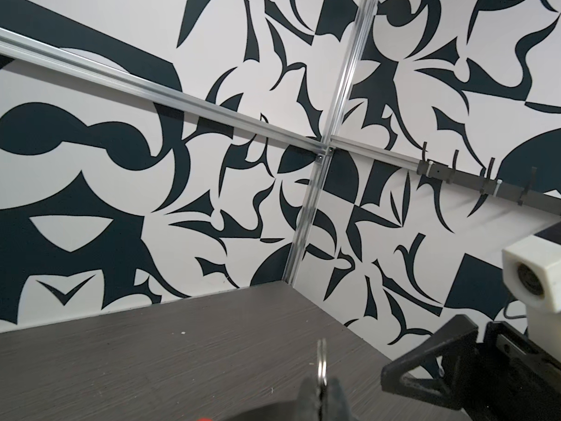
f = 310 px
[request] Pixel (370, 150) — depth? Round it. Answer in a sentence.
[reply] The depth is 33 inches.
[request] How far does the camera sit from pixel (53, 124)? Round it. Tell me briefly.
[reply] Estimated at 21 inches.
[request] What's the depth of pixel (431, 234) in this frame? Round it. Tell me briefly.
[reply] Somewhere near 29 inches.
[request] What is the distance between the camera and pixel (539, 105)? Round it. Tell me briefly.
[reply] Roughly 24 inches.
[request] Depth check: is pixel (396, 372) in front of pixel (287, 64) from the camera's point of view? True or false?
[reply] True
